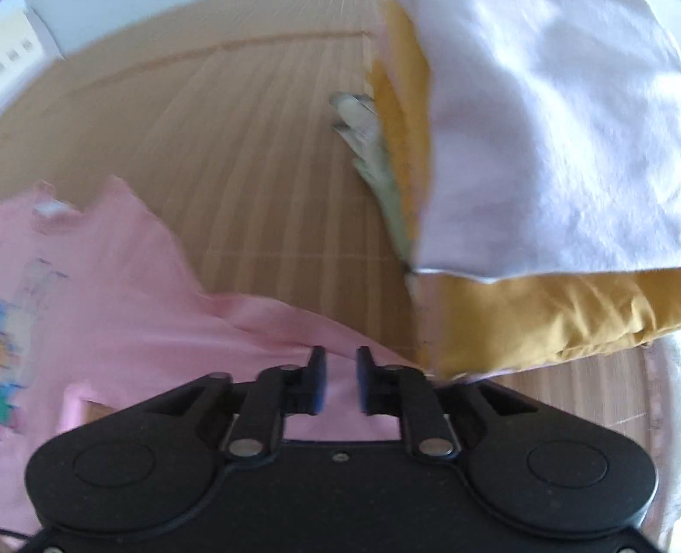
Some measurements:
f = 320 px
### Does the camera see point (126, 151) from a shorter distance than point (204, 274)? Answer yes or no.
No

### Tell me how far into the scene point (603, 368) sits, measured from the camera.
Approximately 0.163 m

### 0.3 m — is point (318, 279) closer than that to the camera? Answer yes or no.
Yes

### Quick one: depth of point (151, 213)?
Approximately 0.245 m

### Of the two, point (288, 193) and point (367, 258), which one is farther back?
Point (288, 193)

